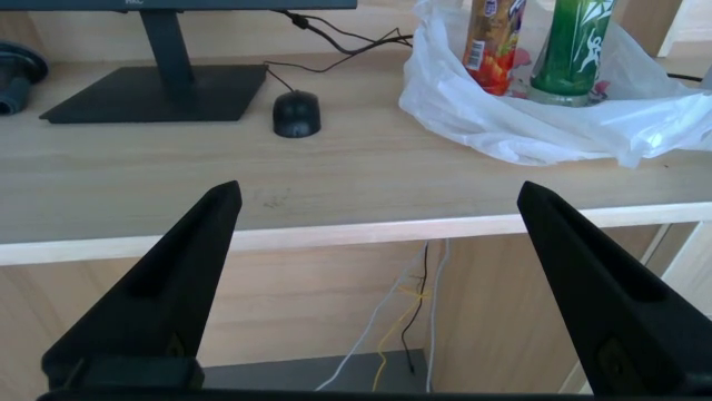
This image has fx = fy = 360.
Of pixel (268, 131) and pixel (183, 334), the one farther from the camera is pixel (268, 131).
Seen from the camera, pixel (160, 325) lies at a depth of 0.07m.
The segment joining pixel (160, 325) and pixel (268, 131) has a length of 0.33m.
